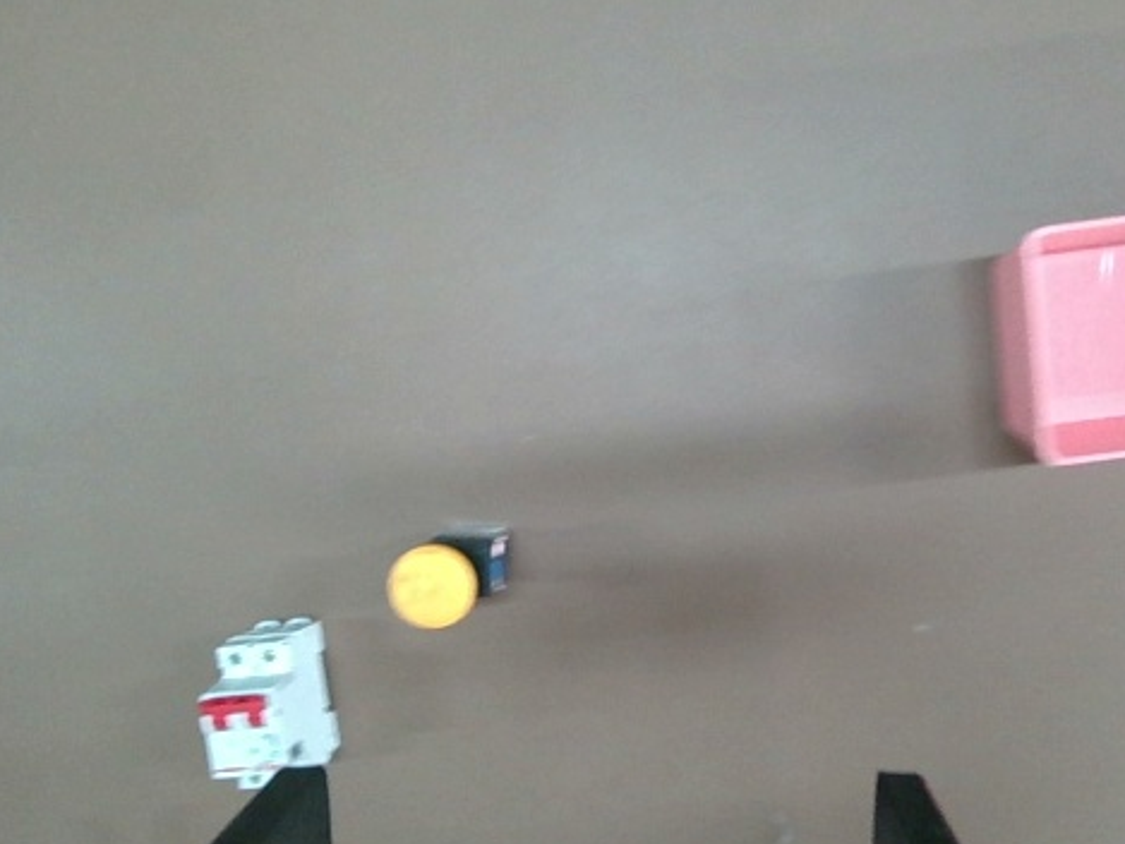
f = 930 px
> Compute the depth of the yellow button at [435, 586] in camera coordinates. Use inches.
I'd estimate 17 inches.
> From this vantage point, how far off is the white circuit breaker, in inches?
18 inches or so.
> Exceeds 1 inch in width: the yellow button at [435, 586]? Return a boolean.
True
